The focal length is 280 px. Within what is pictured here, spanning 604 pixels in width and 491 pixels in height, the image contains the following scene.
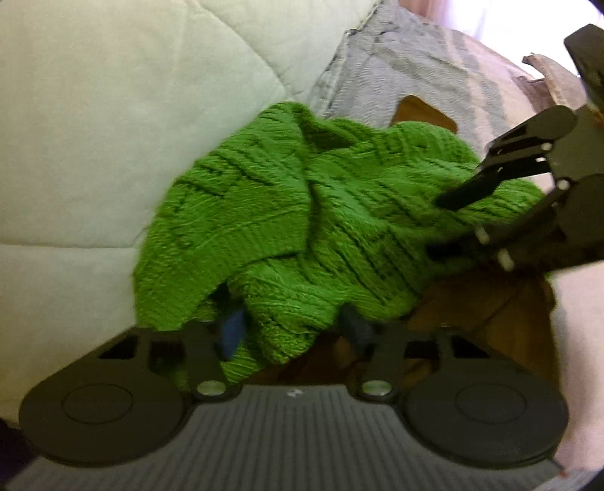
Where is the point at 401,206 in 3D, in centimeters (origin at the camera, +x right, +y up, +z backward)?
(6.9, 2.9, -18.7)

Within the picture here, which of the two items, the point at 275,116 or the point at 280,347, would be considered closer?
the point at 280,347

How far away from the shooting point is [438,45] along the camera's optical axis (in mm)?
564

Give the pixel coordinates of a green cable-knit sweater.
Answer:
(302,212)

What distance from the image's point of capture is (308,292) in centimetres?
14.9

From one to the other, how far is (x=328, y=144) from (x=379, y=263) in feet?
0.419

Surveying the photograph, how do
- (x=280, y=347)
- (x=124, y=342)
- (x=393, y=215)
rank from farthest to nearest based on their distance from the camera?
(x=393, y=215) > (x=280, y=347) > (x=124, y=342)

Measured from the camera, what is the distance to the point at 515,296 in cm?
15.2

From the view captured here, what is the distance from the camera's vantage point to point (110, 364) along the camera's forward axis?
0.060m

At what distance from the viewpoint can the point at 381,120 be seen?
337 mm

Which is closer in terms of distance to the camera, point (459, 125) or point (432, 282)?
point (432, 282)

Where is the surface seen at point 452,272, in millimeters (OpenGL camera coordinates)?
(101, -16, -168)

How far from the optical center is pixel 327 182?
19.6cm

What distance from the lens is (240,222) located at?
17.0cm

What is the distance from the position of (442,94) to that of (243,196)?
0.451 meters

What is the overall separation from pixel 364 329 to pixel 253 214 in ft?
0.341

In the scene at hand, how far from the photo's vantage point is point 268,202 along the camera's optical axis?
17.7cm

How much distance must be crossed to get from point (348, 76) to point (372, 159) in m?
0.258
